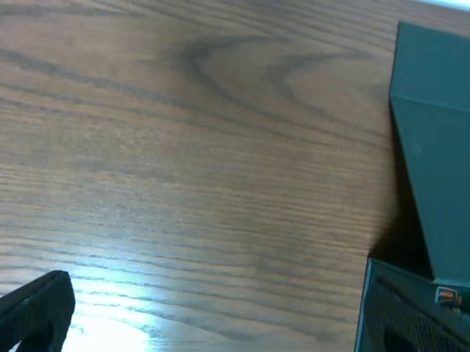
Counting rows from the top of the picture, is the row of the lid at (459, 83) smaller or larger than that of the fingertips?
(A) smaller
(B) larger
A
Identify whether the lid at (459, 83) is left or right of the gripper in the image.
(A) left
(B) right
B
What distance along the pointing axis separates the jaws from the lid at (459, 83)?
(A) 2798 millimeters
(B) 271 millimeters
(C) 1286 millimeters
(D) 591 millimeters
B
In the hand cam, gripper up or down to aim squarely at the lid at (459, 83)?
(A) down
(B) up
B
